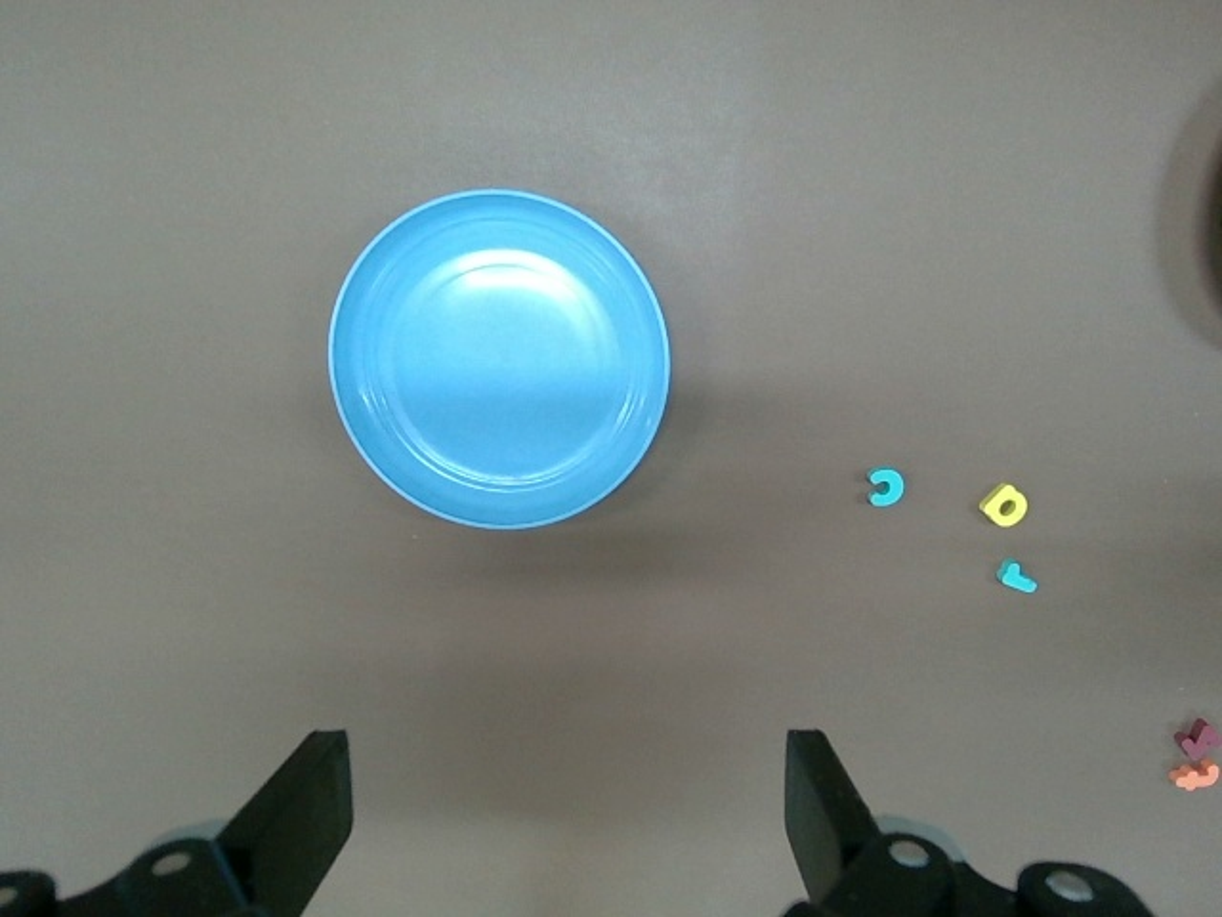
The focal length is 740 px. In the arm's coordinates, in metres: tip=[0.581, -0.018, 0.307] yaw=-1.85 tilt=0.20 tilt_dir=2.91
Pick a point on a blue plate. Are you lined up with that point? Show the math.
Blue plate: at (501, 360)
Spot straight below the gripper: (595, 427)
Offset right in the picture: about -0.057 m
Offset up in the picture: about 0.042 m
Picture right, in the arm's axes = (cos(yaw), sin(yaw)) = (cos(-1.85), sin(-1.85)) = (-0.276, -0.961)
Picture up, in the arm's axes = (-sin(yaw), cos(yaw)) = (0.961, -0.276)
Move = offset right * picture right + offset up * picture up = -0.057 * (-0.276, -0.961) + 0.042 * (0.961, -0.276) = (0.056, 0.043) m
Goal = tip + move = (0.581, -0.018) + (0.056, 0.043) = (0.637, 0.025) m
Distance to move = sqrt(0.056^2 + 0.043^2) = 0.071 m
Lined up (within 0.02 m)? 0.071 >= 0.02, so no
